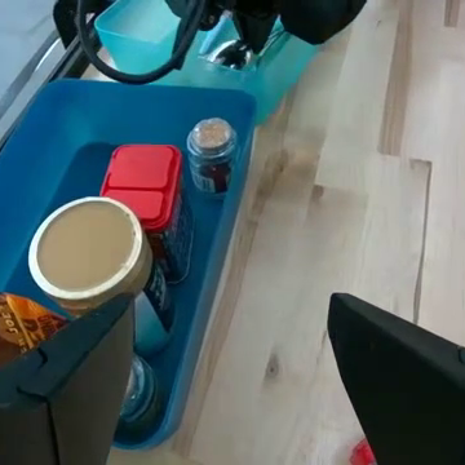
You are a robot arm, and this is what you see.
If the tan-lidded can at pixel (85, 246) were exchanged with the small jar at pixel (212, 140), would the tan-lidded can at pixel (85, 246) have to travel rightward in the camera's view?
a) no b) yes
=> b
If the tan-lidded can at pixel (85, 246) drifted to the left in the image and the small jar at pixel (212, 140) didn't move, would the two get closer horizontally?
a) yes b) no
=> b
